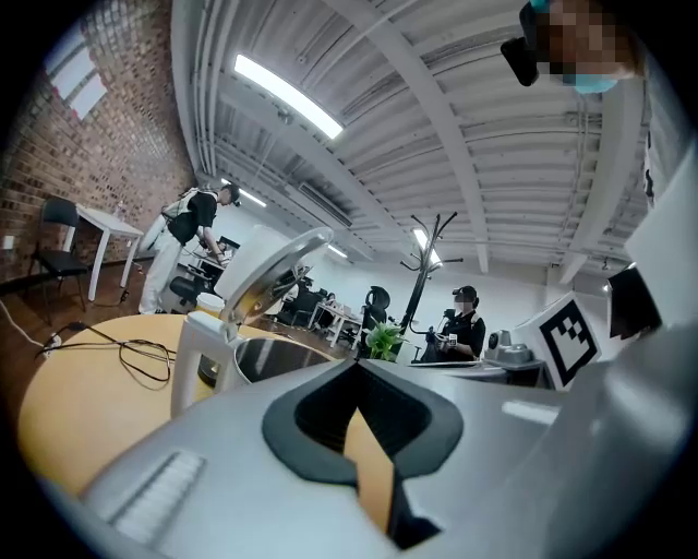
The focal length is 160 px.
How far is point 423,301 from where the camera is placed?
3.56m

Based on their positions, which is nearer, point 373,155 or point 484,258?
point 373,155

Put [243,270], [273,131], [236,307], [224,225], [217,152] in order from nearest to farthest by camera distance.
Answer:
[236,307] → [243,270] → [273,131] → [217,152] → [224,225]

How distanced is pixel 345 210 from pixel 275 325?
2884 mm

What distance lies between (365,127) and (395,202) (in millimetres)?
1380

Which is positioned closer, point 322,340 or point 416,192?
point 416,192

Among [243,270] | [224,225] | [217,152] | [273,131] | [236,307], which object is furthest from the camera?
[224,225]

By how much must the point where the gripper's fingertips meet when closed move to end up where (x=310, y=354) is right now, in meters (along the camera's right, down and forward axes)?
(-0.063, 0.049, 0.096)

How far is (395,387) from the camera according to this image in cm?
7.1

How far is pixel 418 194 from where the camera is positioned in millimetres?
2307

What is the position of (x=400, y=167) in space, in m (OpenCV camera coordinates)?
(0.669, -1.505, 1.953)

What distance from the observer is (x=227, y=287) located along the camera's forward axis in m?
0.28

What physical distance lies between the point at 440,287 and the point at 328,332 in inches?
113.60

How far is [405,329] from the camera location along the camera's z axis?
2.704ft

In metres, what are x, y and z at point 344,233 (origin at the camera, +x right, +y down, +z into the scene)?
(-0.201, -1.196, 4.289)

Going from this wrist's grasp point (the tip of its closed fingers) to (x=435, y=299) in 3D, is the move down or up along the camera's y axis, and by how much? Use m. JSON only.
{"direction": "down", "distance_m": 0.431}

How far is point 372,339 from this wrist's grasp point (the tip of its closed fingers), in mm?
478

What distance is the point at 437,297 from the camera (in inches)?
133.85

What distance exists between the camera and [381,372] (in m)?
0.09

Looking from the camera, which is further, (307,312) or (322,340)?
(322,340)

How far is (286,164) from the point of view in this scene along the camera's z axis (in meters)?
2.66

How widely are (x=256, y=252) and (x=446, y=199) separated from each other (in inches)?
105.39

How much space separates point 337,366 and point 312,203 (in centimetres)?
349.1

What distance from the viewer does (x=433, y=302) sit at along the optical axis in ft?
11.22

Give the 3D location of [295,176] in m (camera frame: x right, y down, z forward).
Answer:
(-1.135, -2.041, 2.906)

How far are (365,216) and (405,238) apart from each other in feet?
3.17

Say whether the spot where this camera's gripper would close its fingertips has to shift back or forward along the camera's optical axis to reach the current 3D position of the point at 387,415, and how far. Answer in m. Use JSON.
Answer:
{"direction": "back", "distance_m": 0.037}
